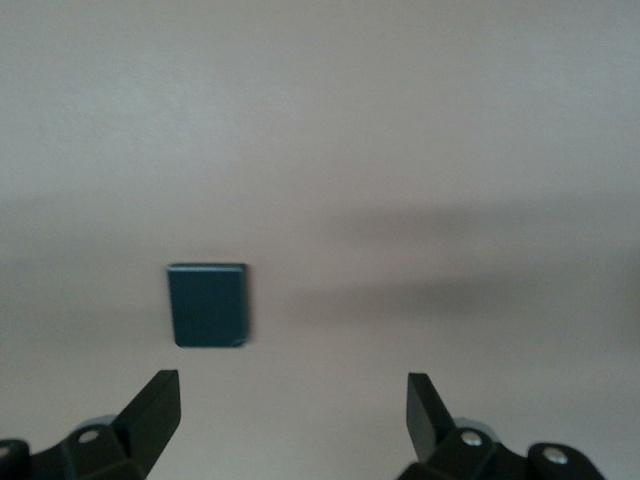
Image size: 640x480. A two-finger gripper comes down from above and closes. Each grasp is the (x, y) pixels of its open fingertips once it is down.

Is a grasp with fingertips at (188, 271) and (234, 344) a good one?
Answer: No

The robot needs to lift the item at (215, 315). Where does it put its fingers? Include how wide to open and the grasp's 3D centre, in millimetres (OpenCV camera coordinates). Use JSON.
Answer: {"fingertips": [[167, 303], [256, 304]], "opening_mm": 90, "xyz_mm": [-110, 62, 385]}

